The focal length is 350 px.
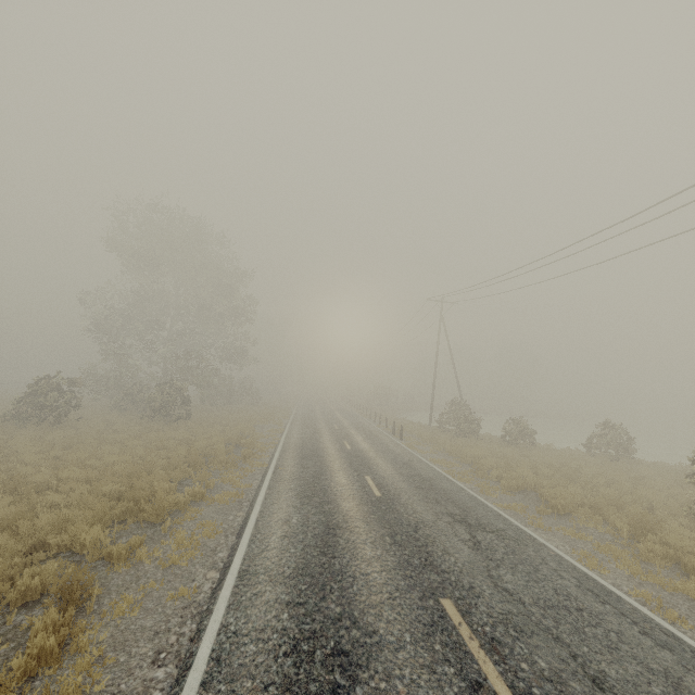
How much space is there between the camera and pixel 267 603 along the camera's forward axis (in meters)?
5.54

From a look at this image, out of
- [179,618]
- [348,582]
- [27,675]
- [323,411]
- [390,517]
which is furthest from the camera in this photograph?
[323,411]

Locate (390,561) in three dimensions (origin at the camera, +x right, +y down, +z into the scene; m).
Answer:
(0.86, 4.28, 6.93)

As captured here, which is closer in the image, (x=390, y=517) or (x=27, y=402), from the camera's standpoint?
(x=390, y=517)

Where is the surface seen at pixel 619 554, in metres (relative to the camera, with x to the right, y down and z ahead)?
(6.67, 5.07, 8.52)

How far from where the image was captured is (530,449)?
22.5 meters

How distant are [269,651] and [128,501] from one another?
7.22 m

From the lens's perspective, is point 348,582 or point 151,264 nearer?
point 348,582

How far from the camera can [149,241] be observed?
1249 inches

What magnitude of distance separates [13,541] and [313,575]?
587 cm

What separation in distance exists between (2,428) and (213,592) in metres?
17.8

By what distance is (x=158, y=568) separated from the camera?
6664mm

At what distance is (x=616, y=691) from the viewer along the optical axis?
4.24m

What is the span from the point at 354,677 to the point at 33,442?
16.2 m

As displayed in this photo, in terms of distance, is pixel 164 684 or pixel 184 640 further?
pixel 184 640

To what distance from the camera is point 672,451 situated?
107 ft

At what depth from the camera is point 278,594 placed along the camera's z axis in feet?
18.9

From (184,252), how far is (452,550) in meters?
31.7

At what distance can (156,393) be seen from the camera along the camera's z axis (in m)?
23.7

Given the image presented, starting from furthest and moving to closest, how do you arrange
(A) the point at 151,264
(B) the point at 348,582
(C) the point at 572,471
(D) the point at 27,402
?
1. (A) the point at 151,264
2. (D) the point at 27,402
3. (C) the point at 572,471
4. (B) the point at 348,582
